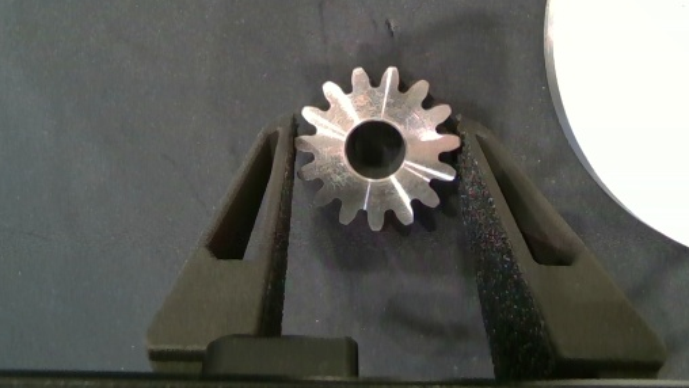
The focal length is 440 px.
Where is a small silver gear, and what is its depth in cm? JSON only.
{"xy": [370, 178], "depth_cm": 11.9}
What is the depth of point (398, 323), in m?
0.14
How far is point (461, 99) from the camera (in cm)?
13.0
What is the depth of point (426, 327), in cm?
14.3
